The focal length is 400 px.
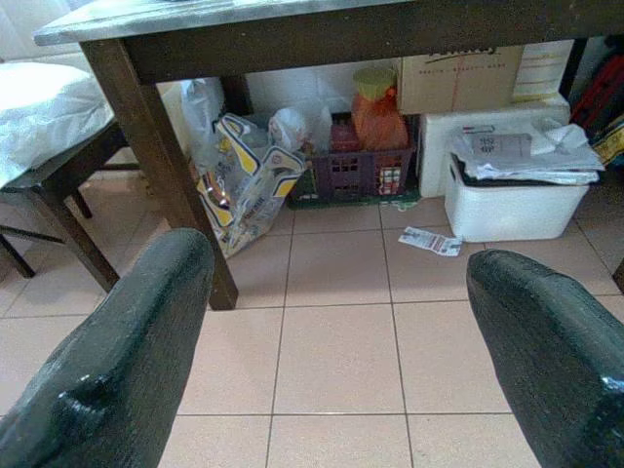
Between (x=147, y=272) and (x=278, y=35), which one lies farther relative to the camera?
(x=278, y=35)

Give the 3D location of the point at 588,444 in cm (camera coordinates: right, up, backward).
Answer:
(4.3, -3.3, -6.2)

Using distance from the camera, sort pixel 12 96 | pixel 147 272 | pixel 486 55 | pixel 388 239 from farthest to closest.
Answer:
1. pixel 388 239
2. pixel 486 55
3. pixel 12 96
4. pixel 147 272

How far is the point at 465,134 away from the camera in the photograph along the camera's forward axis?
1014mm

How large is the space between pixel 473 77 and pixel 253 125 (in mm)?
587

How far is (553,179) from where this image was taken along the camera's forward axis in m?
0.90

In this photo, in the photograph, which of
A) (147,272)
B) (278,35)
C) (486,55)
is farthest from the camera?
(486,55)

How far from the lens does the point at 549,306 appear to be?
0.236ft

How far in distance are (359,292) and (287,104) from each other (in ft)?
2.25

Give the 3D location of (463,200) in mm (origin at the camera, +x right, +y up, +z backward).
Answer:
(368, 82, -991)

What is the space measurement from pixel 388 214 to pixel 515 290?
113.2 centimetres

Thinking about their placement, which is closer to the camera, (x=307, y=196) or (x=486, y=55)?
(x=486, y=55)

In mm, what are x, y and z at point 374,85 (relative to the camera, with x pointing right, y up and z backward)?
(158, 398, -1069)

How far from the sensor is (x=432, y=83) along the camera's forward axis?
1.01 metres

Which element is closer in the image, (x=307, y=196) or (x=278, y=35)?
(x=278, y=35)

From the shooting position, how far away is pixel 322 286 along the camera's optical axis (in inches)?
40.68

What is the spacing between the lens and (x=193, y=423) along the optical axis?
2.717ft

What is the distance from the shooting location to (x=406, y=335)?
2.969 feet

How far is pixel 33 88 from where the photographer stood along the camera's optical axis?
33.06 inches

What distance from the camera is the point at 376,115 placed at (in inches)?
43.67

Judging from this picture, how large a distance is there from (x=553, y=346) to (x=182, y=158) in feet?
2.47

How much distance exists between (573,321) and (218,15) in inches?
21.47

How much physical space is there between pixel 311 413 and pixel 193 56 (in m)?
0.69
